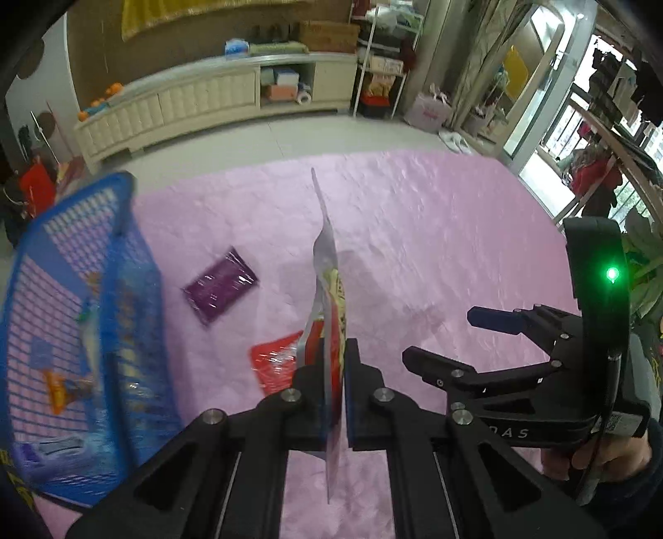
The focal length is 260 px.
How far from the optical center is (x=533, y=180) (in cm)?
143.3

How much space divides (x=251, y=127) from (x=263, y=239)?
1247mm

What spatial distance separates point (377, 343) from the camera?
0.224 metres

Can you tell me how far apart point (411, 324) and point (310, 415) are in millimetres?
186

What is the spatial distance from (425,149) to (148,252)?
1.482 metres

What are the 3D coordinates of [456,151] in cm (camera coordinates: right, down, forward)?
(76.5, -80.0, 133.3)

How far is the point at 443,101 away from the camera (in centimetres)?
123.5

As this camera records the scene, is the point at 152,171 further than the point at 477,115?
No

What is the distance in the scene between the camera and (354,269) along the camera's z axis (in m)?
0.263

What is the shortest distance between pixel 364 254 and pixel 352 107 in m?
1.502

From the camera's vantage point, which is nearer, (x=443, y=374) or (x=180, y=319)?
(x=443, y=374)

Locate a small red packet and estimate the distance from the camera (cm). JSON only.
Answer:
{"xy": [276, 365], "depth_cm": 20.0}

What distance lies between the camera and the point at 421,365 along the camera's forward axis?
0.460ft

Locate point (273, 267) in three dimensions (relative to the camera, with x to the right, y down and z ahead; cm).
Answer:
(-6.2, -1.1, 25.0)

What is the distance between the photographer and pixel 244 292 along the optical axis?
9.01 inches

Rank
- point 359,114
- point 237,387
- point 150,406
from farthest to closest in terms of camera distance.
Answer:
1. point 359,114
2. point 237,387
3. point 150,406

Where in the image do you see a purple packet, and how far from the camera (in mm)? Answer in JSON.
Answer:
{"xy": [220, 288], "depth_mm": 221}

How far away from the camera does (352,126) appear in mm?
1283

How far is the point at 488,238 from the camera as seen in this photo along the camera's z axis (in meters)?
0.322

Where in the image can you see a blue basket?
[62, 340]
